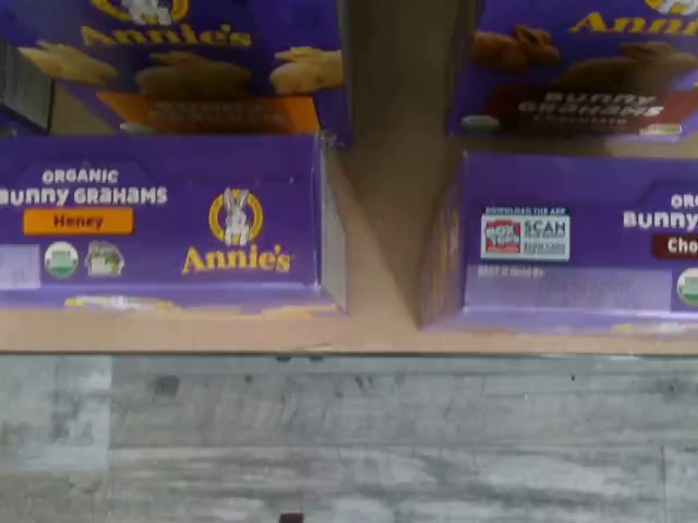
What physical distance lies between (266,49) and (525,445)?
310 millimetres

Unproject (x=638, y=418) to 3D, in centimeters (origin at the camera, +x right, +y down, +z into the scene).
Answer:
(18.8, 9.8, 44.5)

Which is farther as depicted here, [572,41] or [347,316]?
[347,316]

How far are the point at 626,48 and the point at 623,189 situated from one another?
11.5 cm

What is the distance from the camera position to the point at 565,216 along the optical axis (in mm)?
187

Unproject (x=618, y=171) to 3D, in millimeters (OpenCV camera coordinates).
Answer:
(74, -29, 188)

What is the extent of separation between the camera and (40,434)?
1.482ft

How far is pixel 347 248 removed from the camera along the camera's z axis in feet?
1.284

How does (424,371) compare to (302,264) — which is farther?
(424,371)

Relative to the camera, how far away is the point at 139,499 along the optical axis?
1.460 ft

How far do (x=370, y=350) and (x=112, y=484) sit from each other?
206 mm

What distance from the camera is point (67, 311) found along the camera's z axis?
392 millimetres

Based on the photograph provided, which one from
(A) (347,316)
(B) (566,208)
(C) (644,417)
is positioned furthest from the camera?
(C) (644,417)

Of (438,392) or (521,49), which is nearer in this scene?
(521,49)

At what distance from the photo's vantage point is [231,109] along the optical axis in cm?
33.2

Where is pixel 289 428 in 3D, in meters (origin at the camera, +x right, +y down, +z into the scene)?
(-0.047, 0.106, 0.449)

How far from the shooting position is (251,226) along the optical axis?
0.189 metres

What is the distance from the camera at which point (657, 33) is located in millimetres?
258

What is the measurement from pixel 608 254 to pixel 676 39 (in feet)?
0.423

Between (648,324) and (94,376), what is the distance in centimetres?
37.3

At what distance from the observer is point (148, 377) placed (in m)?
0.454

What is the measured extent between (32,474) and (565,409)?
1.194 ft

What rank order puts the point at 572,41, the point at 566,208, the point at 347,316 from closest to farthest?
1. the point at 566,208
2. the point at 572,41
3. the point at 347,316
